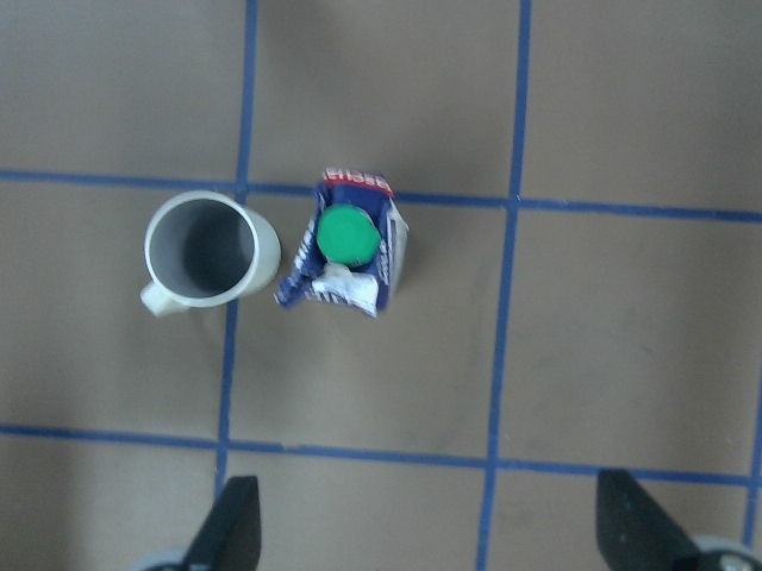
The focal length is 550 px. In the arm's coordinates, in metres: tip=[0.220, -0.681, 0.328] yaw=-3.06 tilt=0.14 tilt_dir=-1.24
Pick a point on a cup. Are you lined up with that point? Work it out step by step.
Cup: pixel (212, 252)
Going straight down, the gripper lands at: (412, 359)
Offset right in the picture ≈ -0.175 m
Offset up in the picture ≈ 0.100 m
Picture right, in the arm's axes = (cos(yaw), sin(yaw)) = (cos(-3.06), sin(-3.06)) = (-0.997, -0.082)
Picture up, in the arm's axes = (-sin(yaw), cos(yaw)) = (0.082, -0.997)
Move = offset right * picture right + offset up * picture up = -0.175 * (-0.997, -0.082) + 0.100 * (0.082, -0.997) = (0.183, -0.085) m
Target = tip + move = (0.220, -0.681) + (0.183, -0.085) = (0.403, -0.766) m
Distance to move = sqrt(0.183^2 + (-0.085)^2) = 0.202 m
Lined up (within 0.02 m)? 0.202 >= 0.02, so no
